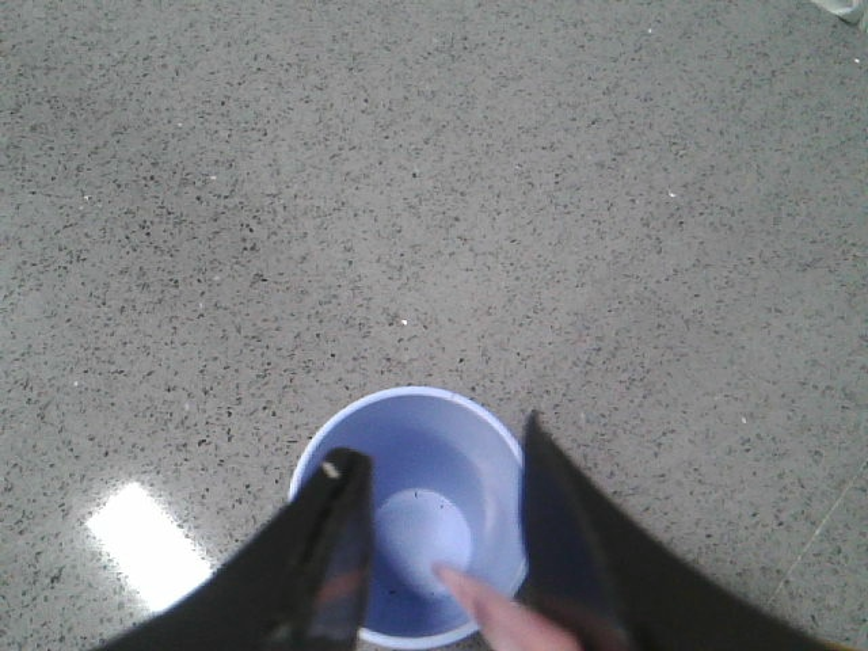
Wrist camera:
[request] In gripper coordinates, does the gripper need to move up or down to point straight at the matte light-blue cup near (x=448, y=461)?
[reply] down
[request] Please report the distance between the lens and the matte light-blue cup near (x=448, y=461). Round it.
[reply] 27 cm
